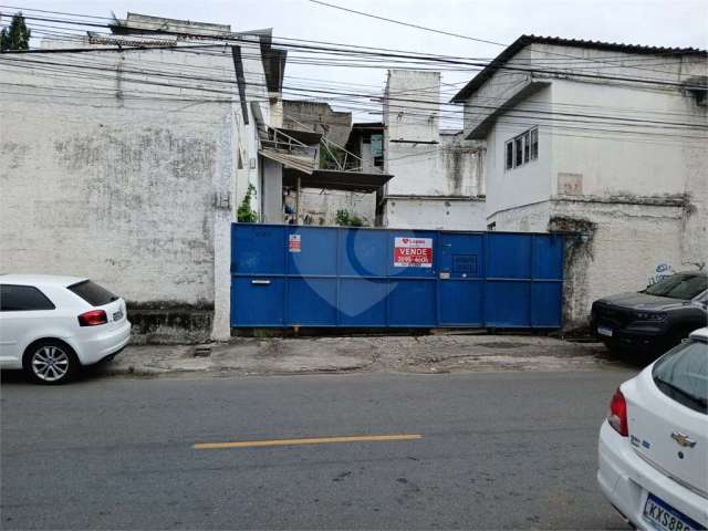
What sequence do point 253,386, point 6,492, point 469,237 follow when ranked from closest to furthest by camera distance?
point 6,492 → point 253,386 → point 469,237

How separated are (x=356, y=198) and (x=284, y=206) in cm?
661

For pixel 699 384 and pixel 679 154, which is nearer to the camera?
pixel 699 384

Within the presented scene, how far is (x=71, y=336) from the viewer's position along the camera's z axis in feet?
24.6

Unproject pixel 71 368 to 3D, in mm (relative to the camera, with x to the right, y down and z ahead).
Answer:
(-3917, 1434, 7547)

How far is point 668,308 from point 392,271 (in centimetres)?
534

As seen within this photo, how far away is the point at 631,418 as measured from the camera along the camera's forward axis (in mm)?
3178

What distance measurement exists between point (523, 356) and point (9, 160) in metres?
10.7

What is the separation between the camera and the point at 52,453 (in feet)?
15.8

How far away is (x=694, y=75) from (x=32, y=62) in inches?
592

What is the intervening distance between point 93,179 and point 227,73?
11.4 feet

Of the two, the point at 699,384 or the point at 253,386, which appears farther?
the point at 253,386

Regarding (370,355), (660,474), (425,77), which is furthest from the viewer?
(425,77)

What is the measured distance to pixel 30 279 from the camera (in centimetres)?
779

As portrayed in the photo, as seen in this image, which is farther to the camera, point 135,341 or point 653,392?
point 135,341

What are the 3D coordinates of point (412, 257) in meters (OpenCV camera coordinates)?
(1.29, -0.18, 12.10)

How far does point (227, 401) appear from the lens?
676 cm

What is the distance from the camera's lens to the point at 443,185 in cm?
2755

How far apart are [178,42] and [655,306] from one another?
1208 cm

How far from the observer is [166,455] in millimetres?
4789

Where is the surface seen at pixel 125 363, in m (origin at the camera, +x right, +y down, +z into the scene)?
(-3.81, 1.63, 9.08)

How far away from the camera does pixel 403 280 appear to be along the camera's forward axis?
1208 centimetres

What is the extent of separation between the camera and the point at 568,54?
515 inches
